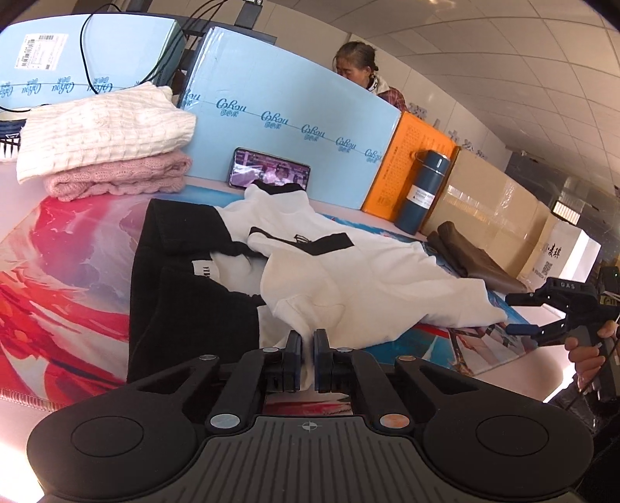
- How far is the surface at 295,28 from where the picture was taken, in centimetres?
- That's 274.7 centimetres.
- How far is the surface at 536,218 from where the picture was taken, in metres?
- About 0.707 metres from the camera.
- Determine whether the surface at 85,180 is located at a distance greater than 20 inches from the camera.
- no
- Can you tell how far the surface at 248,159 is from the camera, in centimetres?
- It's roughly 48.2 centimetres from the lens.
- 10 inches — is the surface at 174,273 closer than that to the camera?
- yes
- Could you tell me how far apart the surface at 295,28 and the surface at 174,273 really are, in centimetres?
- Close to 398.4 centimetres.
